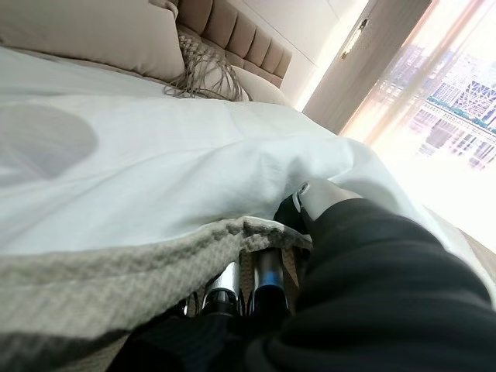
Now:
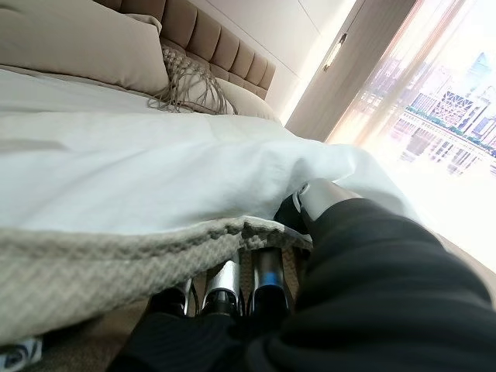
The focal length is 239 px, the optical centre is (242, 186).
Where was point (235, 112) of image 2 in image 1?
[251, 100]
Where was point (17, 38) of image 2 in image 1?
[37, 22]
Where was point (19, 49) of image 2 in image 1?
[40, 34]
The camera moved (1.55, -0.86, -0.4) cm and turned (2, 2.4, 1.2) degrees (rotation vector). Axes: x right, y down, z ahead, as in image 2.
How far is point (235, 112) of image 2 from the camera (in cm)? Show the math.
Match in image 1: (251, 100)
Lens distortion: small
Corrected for the turn = (251, 100) rotated by (-2, -2.4, -1.2) degrees = (239, 109)
Shift in x = 239 - 235 = 4 px, too small to triangulate
Depth by eye: about 127.8 cm
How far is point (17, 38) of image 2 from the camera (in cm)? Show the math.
Match in image 1: (37, 22)
Lens distortion: small
Corrected for the turn = (37, 22) rotated by (-2, -2.4, -1.2) degrees = (21, 33)
Shift in y = 33 - 38 = -5 px, too small to triangulate
Depth by eye: about 61.7 cm
